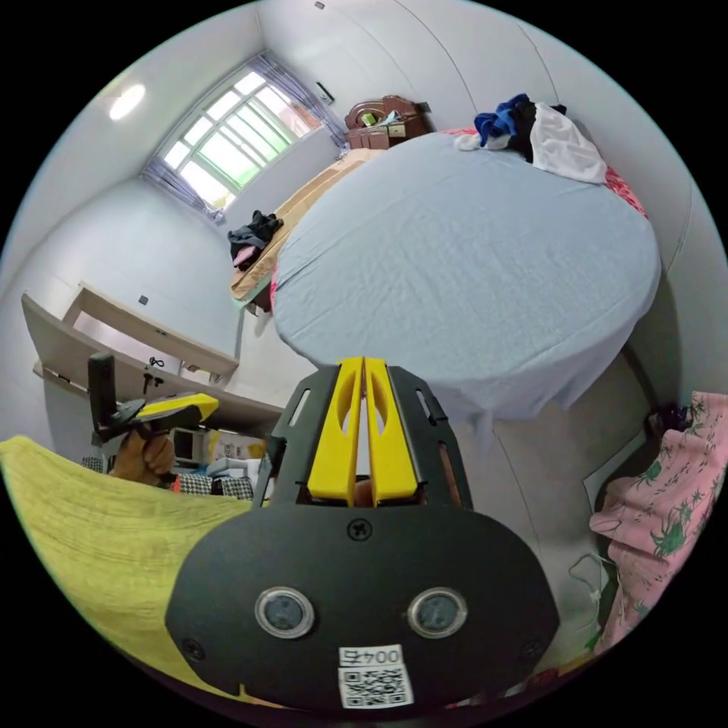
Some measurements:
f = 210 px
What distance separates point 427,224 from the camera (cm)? 30.5 centimetres
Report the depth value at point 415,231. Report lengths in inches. 12.3 inches
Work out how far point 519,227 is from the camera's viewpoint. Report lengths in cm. 22.0 centimetres
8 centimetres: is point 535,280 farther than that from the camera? yes
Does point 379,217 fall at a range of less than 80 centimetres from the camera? yes
